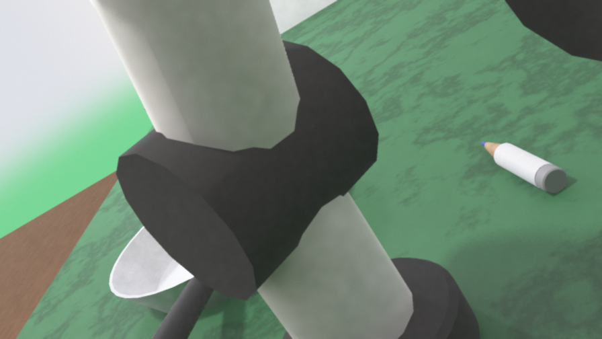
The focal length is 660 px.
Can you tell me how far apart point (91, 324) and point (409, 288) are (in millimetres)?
436

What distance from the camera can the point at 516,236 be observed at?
1.413ft

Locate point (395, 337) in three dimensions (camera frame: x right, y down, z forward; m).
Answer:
(0.050, 0.090, 0.352)

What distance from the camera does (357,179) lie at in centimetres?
34.7

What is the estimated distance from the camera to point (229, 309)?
0.56 m

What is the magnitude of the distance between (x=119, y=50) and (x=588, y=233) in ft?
0.95

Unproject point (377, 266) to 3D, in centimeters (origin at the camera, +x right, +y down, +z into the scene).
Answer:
(4.0, 5.1, 34.8)

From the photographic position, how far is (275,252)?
11.98 inches

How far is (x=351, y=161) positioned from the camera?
329 mm

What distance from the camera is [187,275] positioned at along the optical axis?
2.167ft

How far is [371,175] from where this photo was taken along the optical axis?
0.63m

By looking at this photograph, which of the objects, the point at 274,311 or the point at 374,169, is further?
the point at 374,169

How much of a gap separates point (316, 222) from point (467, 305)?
0.359 feet

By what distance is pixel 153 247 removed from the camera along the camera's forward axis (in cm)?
71.7

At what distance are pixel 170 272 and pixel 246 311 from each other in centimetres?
17.3

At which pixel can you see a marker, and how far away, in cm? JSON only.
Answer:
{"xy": [528, 167], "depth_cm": 45.9}

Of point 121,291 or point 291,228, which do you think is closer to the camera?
point 291,228

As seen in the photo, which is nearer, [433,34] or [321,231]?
[321,231]
